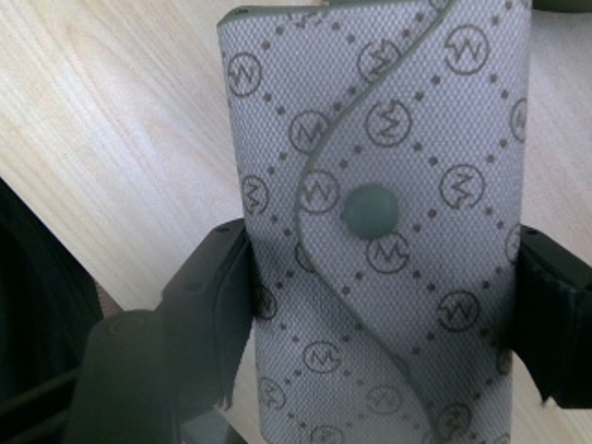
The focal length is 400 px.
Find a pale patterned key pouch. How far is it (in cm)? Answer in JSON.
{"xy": [376, 87], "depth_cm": 6.7}
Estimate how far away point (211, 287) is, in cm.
7.0
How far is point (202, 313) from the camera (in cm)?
6.7
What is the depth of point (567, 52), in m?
0.13
